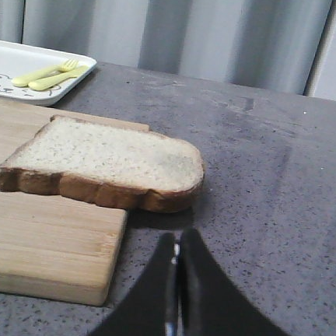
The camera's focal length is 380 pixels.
Which is nearest the camera out of the bread seen at (x=106, y=164) and the point at (x=302, y=146)?
Answer:
bread seen at (x=106, y=164)
Which is nearest the camera out of the point at (x=121, y=311) and the point at (x=166, y=252)?
Answer:
point at (x=121, y=311)
Which is nearest the camera out of the point at (x=28, y=121) and the point at (x=257, y=239)?
Answer:
point at (x=257, y=239)
Which is nearest the camera out of the point at (x=187, y=202) and the point at (x=33, y=324)?
Answer:
point at (x=33, y=324)
Give me the direct distance from the point at (x=166, y=252) to the bread seen at (x=106, y=164). Report lengths in cm.
Answer:
19.0
